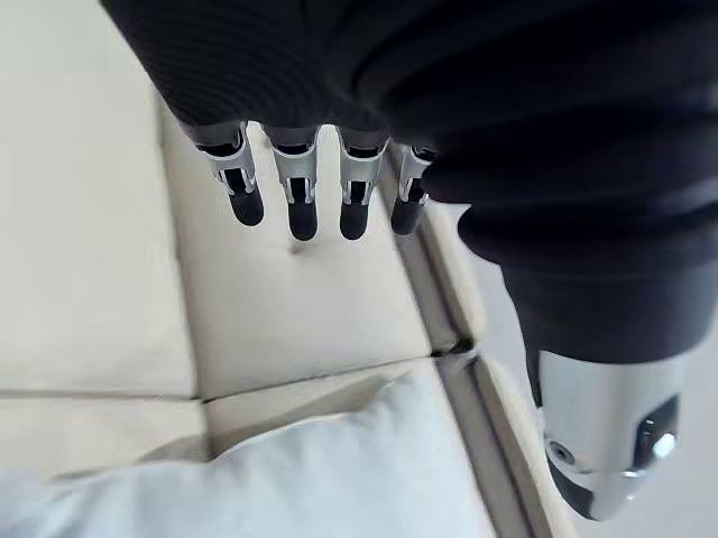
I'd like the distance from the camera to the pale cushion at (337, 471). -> 30.7 centimeters.
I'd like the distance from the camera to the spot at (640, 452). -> 7.5 centimeters.
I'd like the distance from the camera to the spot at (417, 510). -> 31.0 centimeters.
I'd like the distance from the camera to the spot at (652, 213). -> 4.9 centimeters.
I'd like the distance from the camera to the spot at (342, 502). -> 29.6 centimeters.
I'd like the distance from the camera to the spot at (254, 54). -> 6.2 centimeters.
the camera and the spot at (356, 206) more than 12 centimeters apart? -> Yep.
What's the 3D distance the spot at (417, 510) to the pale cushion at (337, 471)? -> 8.2 centimeters.
